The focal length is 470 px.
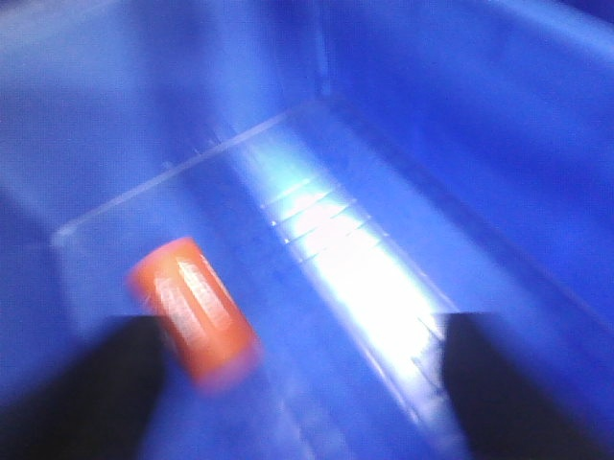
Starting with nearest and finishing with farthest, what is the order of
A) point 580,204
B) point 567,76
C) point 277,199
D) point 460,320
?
point 460,320 → point 567,76 → point 580,204 → point 277,199

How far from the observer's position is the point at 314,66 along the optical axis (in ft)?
1.38

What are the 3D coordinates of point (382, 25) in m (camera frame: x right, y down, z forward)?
(0.059, -0.126, 0.326)

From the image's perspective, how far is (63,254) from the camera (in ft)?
1.27

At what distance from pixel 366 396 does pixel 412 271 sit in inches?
3.57

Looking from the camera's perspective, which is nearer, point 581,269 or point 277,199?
point 581,269

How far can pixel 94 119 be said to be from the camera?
1.147 ft

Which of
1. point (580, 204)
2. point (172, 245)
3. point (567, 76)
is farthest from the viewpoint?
point (172, 245)

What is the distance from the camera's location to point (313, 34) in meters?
0.39

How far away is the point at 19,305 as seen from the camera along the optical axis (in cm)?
30.0

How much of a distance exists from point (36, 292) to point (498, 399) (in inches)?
12.81

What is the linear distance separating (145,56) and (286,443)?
274 millimetres

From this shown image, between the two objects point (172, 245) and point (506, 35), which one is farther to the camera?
point (172, 245)

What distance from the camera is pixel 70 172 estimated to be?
36.9cm

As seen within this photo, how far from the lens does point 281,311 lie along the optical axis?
33.0 centimetres

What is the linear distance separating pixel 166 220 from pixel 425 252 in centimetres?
20.8

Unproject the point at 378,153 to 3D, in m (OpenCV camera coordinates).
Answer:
(0.070, -0.047, 0.400)

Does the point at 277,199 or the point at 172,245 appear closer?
the point at 172,245

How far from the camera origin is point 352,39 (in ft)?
1.21

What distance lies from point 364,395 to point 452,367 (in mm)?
200

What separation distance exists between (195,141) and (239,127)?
4.2cm

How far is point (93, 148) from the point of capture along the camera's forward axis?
0.36 m

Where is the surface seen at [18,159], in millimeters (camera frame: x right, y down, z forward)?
(-196, -35, 337)
